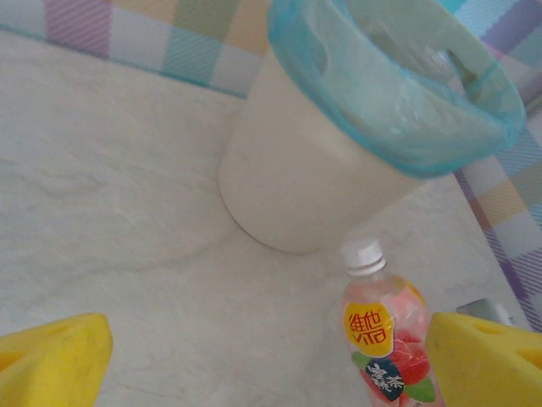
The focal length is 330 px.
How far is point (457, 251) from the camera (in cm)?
67.1
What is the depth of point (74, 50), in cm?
53.8
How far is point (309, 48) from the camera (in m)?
0.264
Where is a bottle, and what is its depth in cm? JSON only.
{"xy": [384, 309], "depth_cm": 24.2}
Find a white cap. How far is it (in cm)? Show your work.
Position in the image: (364, 259)
Endpoints: (344, 261), (382, 252)
Span in the image = √((382 − 344)² + (261 − 252)²) = 39 px
Physical span ≈ 2.9 cm
Distance from the camera = focal length × physical span ÷ span in the image = 330 × 2.9 ÷ 39 = 24.5 cm
